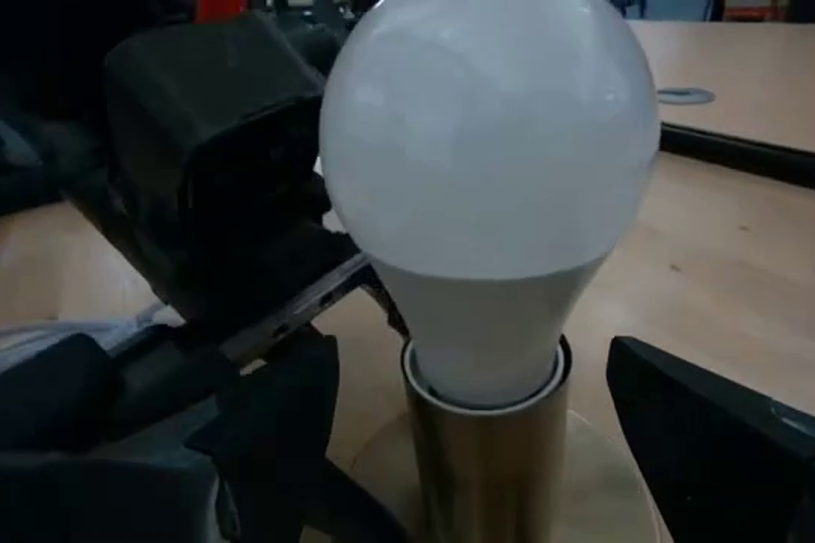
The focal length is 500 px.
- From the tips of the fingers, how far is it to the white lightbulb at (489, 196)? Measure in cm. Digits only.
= 4.9
